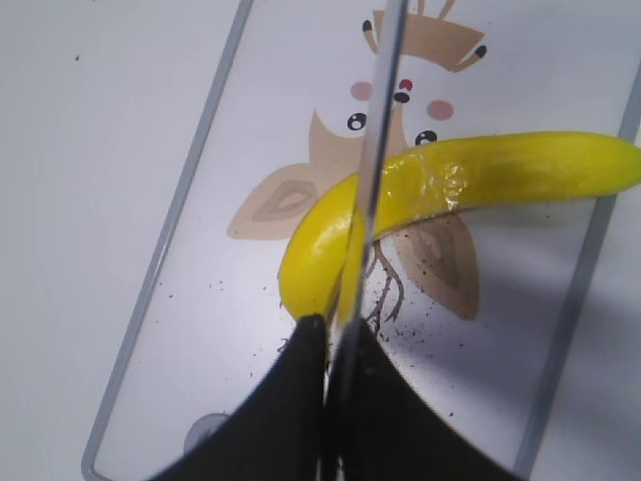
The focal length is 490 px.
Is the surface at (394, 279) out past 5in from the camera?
Yes

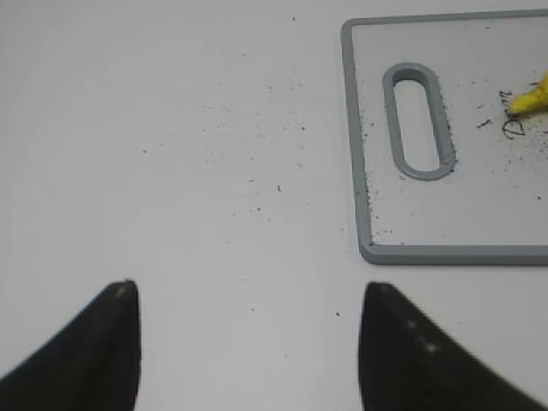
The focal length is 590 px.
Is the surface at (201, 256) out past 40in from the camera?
No

